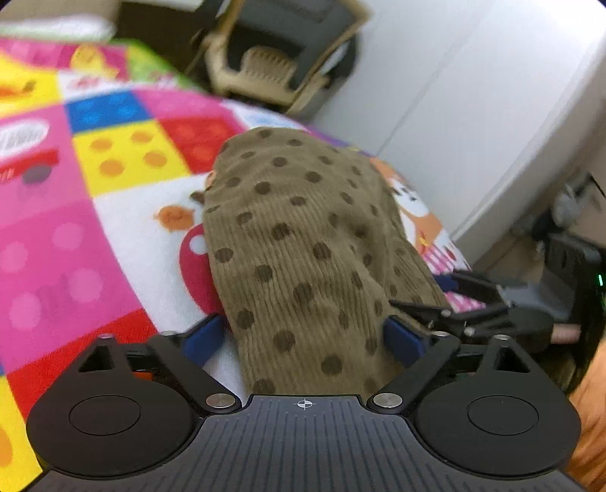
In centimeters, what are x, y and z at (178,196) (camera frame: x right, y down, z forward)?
(-10.0, -4.4, 20.8)

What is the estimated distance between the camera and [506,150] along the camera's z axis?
0.539m

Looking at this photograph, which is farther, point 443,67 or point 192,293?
point 443,67

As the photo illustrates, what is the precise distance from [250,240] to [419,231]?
0.331 metres

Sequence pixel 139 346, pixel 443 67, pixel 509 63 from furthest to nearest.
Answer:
pixel 443 67 > pixel 509 63 > pixel 139 346

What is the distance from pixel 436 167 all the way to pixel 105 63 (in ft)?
2.873

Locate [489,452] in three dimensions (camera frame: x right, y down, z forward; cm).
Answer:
(3.7, 4.0, 3.6)

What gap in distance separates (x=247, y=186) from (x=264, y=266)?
5.8cm

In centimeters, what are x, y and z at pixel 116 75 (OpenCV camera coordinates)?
(-39.7, -37.5, 41.4)

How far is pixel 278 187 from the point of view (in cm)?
16.4

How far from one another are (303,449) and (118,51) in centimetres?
78.8

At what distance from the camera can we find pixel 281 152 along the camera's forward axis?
182 millimetres

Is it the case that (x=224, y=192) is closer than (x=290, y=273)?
No

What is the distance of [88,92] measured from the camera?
0.242m

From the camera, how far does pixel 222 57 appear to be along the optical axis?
0.727 metres

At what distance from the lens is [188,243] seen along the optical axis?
0.186 metres

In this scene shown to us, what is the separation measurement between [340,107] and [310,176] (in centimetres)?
96.2

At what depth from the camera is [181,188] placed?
216mm

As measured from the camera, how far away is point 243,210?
15.5 cm

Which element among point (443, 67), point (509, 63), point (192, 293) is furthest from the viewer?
point (443, 67)

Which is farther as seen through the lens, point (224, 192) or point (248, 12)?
point (248, 12)

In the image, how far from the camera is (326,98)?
1036 mm

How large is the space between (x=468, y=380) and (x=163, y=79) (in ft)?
2.578
